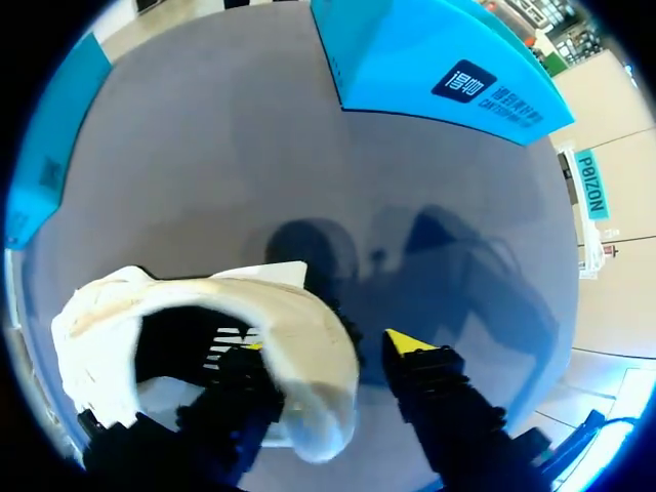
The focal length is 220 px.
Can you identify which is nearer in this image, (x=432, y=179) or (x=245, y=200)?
(x=245, y=200)

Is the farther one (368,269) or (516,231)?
(516,231)

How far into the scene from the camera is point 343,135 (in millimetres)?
175

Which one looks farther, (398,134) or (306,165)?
(398,134)

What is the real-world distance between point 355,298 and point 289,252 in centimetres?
6.3

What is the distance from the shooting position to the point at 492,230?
215 millimetres

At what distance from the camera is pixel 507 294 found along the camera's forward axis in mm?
219

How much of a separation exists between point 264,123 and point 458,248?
8.73 inches

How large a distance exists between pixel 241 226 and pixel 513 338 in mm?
363

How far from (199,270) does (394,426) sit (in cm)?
24.4

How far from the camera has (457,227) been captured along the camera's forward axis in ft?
0.656

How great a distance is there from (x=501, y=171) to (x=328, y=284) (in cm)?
28.4

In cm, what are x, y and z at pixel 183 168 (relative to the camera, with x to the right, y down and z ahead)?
(-13.7, -7.2, 14.0)

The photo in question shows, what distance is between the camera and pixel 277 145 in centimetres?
16.1

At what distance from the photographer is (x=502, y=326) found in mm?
215

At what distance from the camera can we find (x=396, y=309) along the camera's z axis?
0.178 m

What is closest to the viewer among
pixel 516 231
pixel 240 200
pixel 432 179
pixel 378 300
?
pixel 240 200

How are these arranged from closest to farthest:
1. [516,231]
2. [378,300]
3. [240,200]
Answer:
[240,200] → [378,300] → [516,231]

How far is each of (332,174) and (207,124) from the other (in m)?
0.131

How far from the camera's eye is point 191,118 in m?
0.141

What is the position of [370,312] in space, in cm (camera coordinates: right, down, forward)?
(2.3, 5.0, 17.2)

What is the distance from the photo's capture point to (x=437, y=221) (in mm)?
193

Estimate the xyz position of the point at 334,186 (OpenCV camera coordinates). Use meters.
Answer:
(-0.006, -0.054, 0.171)
